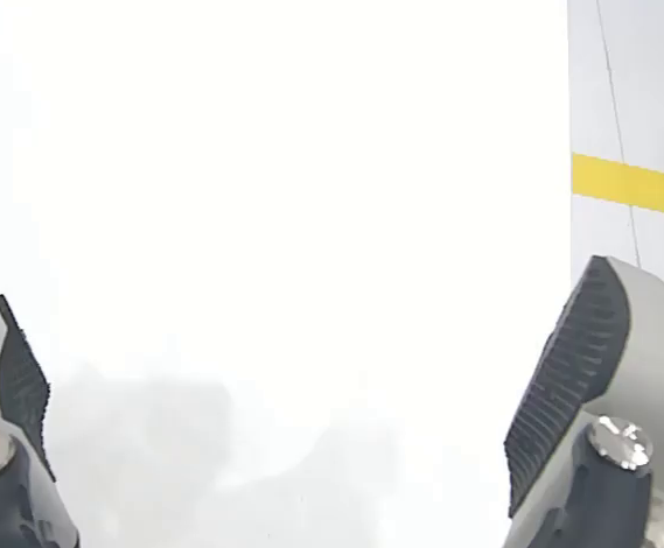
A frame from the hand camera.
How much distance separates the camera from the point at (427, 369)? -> 24.0 centimeters from the camera.
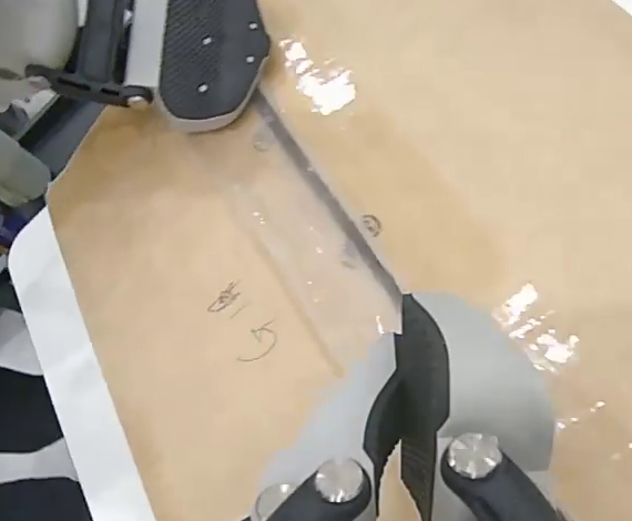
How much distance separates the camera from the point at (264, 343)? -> 19.2 centimeters from the camera.
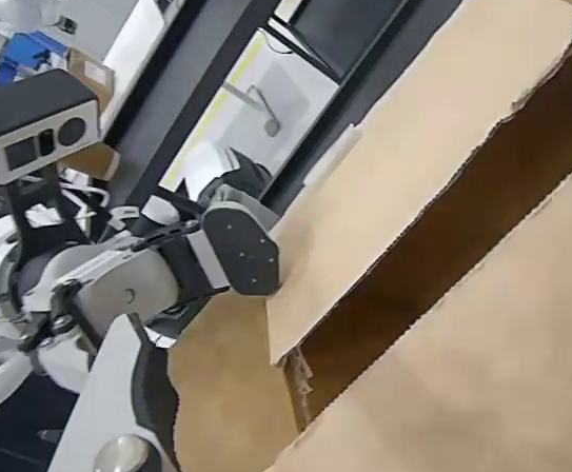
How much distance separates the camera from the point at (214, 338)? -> 37.4 centimeters from the camera.
